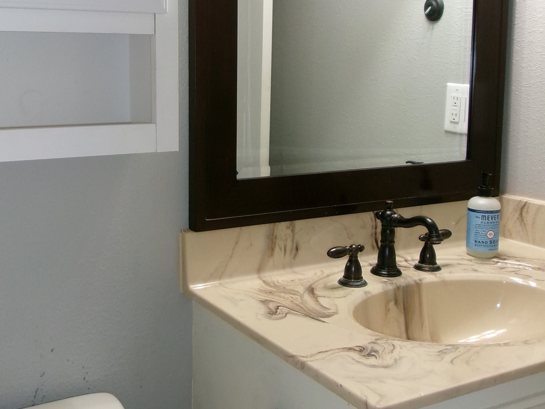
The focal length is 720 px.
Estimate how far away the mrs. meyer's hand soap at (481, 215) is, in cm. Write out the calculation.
Endpoints: (485, 172), (481, 258)
Actual size ≈ 18.7 cm
Size in pixels = √((485 - 481)² + (258 - 172)²) = 86 px
Depth = focal length × actual size / size in pixels = 720 × 18.7 / 86 = 156.6 cm
